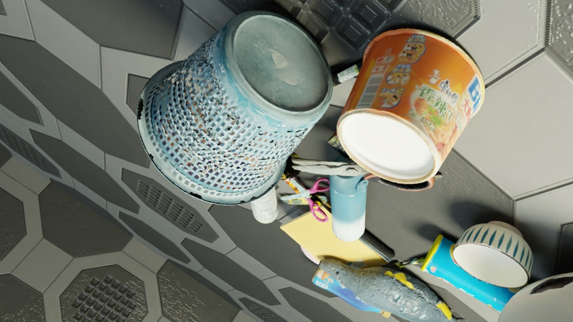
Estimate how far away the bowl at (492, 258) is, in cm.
75.9
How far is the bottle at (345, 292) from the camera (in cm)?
129.7
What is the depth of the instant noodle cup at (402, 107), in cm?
56.6
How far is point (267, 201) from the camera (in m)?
1.066
